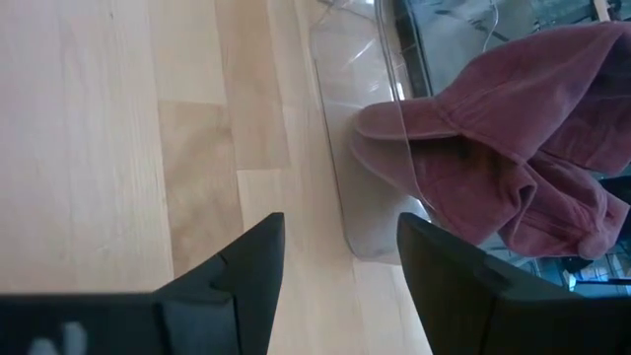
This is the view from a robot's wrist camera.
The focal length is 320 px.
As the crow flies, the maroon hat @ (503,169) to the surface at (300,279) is sixteen centimetres.
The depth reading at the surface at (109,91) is nineteen centimetres.
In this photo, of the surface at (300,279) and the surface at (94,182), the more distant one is the surface at (300,279).
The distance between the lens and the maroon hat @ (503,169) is seventeen centimetres.
